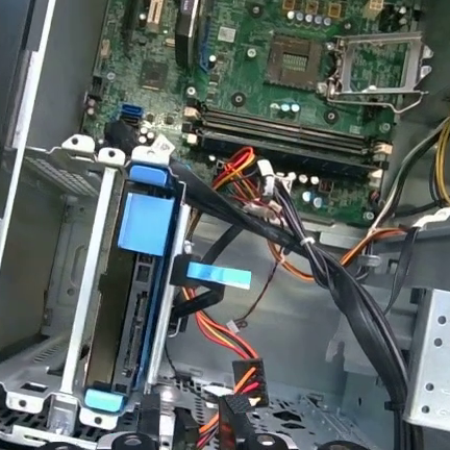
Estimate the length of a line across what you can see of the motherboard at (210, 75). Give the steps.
Real size ≈ 24.3 cm
Opposite edges: (99, 50), (394, 118)
Size in the image = √((394 - 99)² + (118 - 50)²) = 303 px
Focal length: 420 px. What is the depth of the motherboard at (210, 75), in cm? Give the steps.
Distance from the camera = focal length × real size / size in the image = 420 × 24.3 / 303 = 33.7 cm
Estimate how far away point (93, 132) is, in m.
0.33
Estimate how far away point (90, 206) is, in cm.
34.6
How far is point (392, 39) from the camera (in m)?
0.31
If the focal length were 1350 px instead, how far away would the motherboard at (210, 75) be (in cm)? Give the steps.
Distance from the camera = focal length × real size / size in the image = 1350 × 24.3 / 303 = 108.3 cm
